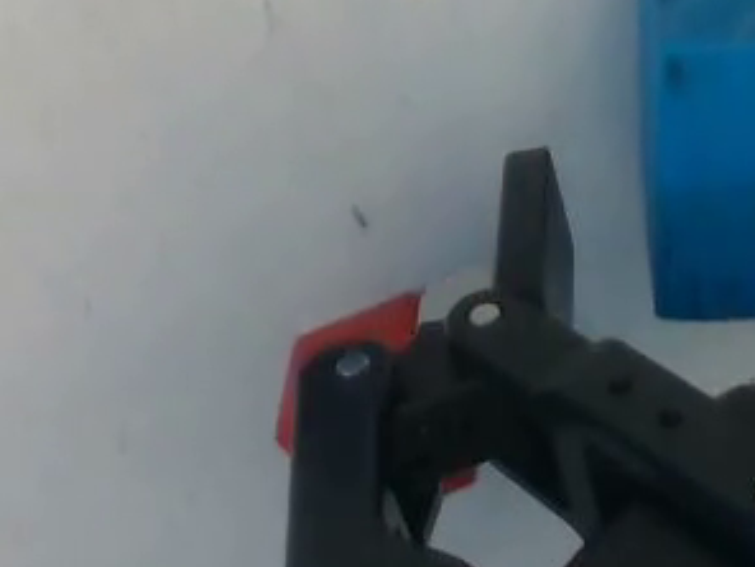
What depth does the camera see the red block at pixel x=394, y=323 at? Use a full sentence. From where the picture was taken, the red block at pixel x=394, y=323 is about 299 mm away.
